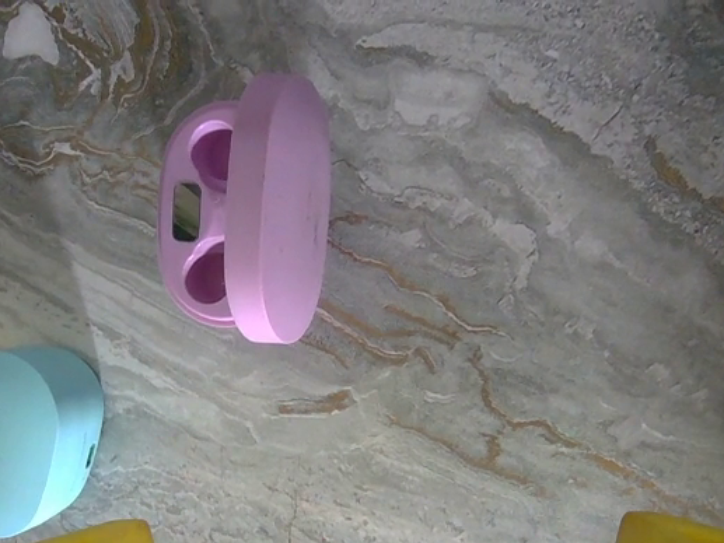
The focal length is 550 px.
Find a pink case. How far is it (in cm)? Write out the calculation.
Position in the image: (255, 153)
Edges: (235, 324), (254, 79)
Size in pixels = √((254 − 235)² + (324 − 79)²) = 246 px
Actual size ≈ 4.9 cm
Distance from the camera = focal length × actual size / size in pixels = 550 × 4.9 / 246 = 11.0 cm
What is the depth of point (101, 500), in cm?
18.4
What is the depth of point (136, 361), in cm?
17.6
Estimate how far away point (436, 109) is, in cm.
14.7
